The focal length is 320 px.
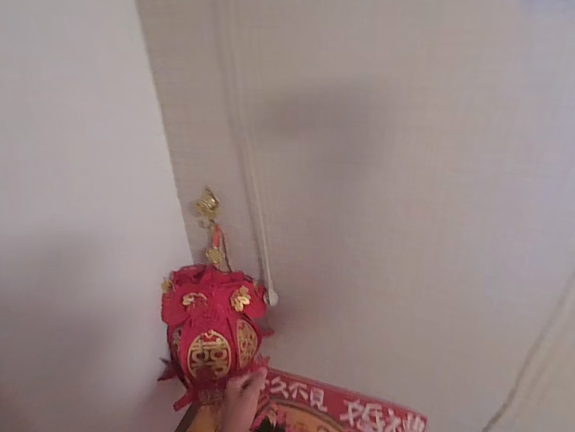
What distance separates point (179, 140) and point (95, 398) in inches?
24.29

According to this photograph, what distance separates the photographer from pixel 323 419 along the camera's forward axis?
1012 millimetres

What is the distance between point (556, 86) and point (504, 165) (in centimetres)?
13.8

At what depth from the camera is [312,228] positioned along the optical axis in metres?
0.73

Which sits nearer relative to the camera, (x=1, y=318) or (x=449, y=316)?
(x=1, y=318)

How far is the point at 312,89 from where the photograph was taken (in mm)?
616

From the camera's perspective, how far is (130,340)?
78.1cm

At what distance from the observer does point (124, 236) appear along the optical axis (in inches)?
29.12

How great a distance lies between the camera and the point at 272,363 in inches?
38.77

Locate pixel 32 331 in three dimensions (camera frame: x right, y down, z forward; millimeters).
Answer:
(-445, 201, 552)

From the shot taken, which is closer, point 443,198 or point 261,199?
point 443,198

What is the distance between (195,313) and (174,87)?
0.52 meters

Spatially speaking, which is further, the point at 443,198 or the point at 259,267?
the point at 259,267

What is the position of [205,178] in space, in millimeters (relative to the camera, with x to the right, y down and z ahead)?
(-208, -95, 799)

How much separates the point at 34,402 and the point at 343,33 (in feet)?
2.90

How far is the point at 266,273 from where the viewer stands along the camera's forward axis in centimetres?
82.9

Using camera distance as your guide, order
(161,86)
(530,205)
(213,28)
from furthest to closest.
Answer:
(161,86)
(213,28)
(530,205)

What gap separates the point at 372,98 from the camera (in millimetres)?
604

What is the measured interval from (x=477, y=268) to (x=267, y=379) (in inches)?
29.16

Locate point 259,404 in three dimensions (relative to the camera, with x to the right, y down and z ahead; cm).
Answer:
(-9.6, 64.2, 107.7)

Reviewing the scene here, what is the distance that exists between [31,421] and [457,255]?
0.89 meters

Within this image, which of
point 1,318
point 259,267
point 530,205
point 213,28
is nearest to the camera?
point 1,318

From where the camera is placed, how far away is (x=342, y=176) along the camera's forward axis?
0.68 meters
